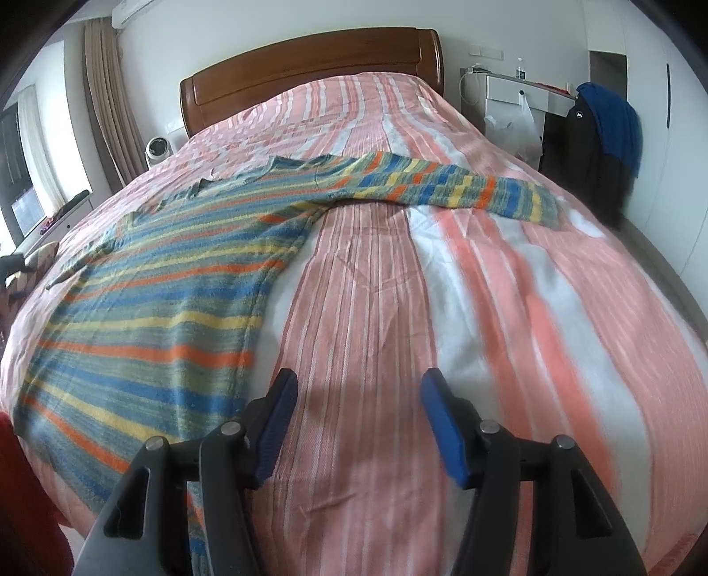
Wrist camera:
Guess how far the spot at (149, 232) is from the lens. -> 0.309 metres
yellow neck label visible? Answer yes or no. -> No
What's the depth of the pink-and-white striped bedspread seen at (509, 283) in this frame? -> 0.167 metres
